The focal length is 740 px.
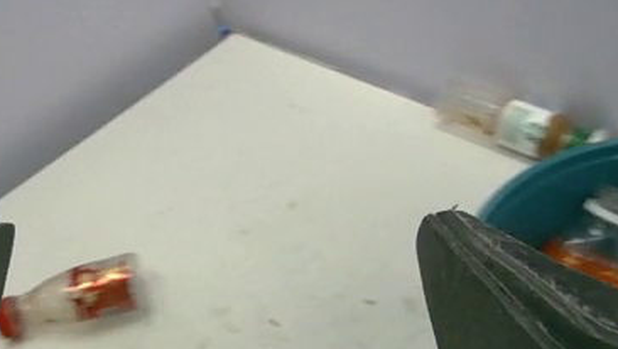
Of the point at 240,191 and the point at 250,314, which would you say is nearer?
the point at 250,314

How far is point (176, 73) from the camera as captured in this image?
107.8 centimetres

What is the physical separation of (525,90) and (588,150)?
0.41m

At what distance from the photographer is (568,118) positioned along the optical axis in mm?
809

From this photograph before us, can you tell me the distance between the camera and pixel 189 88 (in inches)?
38.86

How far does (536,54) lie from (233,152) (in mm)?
355

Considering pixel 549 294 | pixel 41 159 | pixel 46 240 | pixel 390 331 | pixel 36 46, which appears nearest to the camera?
pixel 549 294

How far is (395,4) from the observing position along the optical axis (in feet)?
2.83

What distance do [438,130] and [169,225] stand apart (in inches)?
12.99

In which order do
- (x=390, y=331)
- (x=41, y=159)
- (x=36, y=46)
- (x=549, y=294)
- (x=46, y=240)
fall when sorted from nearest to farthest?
(x=549, y=294) < (x=390, y=331) < (x=46, y=240) < (x=36, y=46) < (x=41, y=159)

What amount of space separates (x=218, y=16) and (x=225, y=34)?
0.03 m

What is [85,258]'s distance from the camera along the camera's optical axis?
2.553ft

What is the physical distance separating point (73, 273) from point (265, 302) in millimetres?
188

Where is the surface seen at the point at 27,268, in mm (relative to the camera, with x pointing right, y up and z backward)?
(-306, -103, -775)

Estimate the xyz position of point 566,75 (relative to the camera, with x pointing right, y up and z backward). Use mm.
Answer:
(261, 103, -777)

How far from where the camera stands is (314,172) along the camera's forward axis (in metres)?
0.84

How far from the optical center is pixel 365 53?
3.104ft

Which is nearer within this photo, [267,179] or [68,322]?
[68,322]

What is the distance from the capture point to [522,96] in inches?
32.71

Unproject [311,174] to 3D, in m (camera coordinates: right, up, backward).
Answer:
(0.000, 0.001, -0.842)

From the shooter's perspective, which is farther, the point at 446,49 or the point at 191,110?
the point at 191,110

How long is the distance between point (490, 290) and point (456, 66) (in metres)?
0.77

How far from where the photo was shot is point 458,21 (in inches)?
32.44
